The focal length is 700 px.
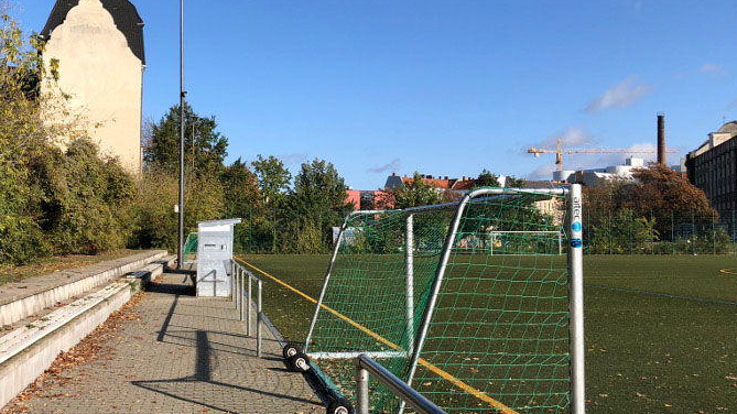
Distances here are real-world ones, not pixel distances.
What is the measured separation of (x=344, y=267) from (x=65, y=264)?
7.58m

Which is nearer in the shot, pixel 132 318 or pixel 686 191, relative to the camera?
pixel 132 318

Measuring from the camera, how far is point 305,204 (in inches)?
2152

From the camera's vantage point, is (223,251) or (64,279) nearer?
(64,279)

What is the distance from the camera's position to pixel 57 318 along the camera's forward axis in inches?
347

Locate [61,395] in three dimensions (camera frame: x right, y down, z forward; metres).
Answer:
(-2.87, 1.76, 6.35)

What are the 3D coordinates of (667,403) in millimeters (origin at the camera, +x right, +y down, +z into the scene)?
(2629, 1739, 6308)

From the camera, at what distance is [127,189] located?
31.3 metres

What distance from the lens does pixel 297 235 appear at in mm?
47577

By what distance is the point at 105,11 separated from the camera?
41869mm

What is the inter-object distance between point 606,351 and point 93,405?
248 inches

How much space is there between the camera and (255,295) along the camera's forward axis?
17535mm

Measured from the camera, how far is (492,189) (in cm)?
498

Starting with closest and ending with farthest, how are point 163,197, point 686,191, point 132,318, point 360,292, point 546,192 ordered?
point 546,192 < point 132,318 < point 360,292 < point 163,197 < point 686,191

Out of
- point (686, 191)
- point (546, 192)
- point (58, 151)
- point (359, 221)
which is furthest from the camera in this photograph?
point (686, 191)

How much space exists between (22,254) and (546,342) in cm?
1410

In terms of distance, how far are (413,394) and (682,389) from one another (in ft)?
18.1

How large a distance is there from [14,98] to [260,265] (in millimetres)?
16306

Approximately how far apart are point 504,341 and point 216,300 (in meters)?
8.36

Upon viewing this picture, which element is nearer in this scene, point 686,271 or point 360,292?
point 360,292

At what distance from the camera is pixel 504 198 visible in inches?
226

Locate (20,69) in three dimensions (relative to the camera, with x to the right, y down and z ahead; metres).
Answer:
(-9.54, -3.76, 18.86)

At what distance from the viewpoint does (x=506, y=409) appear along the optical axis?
6060 mm
